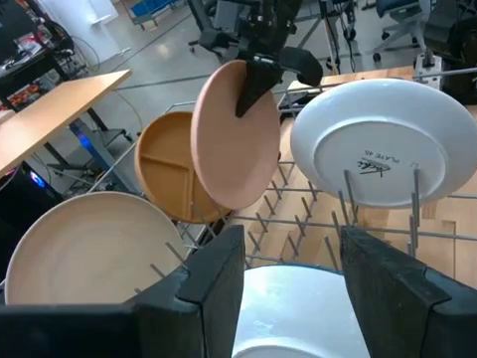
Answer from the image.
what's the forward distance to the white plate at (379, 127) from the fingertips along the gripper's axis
Roughly 21.6 centimetres.
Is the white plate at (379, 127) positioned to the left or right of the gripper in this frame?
Hmm, right.
